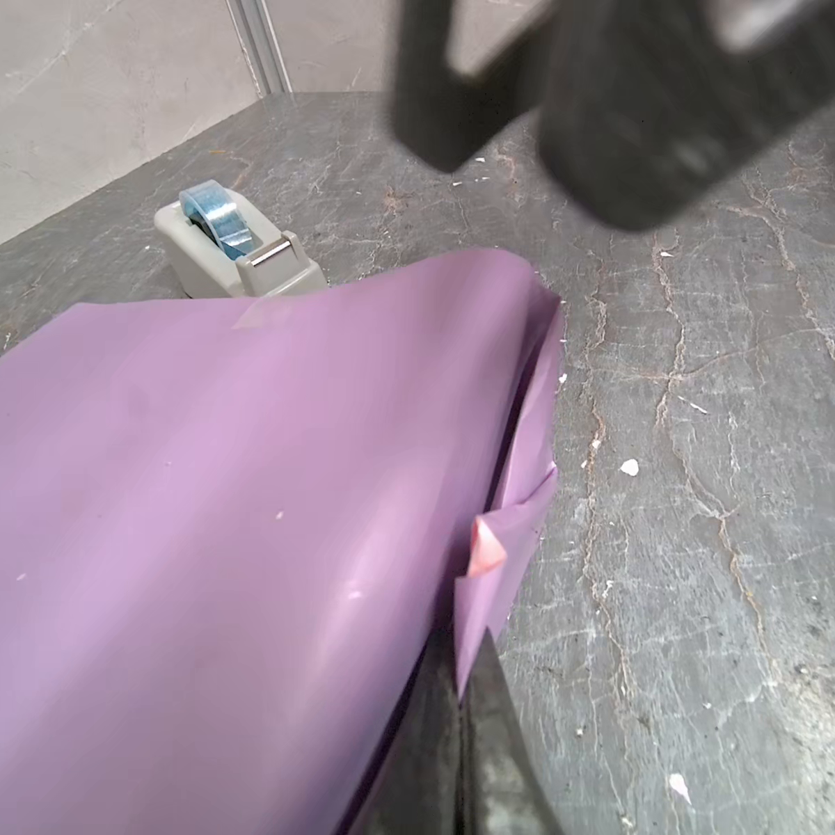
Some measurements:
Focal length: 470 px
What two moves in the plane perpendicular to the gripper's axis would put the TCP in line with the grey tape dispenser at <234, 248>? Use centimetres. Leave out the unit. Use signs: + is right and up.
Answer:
-13.3, 3.5
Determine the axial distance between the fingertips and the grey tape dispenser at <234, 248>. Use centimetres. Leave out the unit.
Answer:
23.0
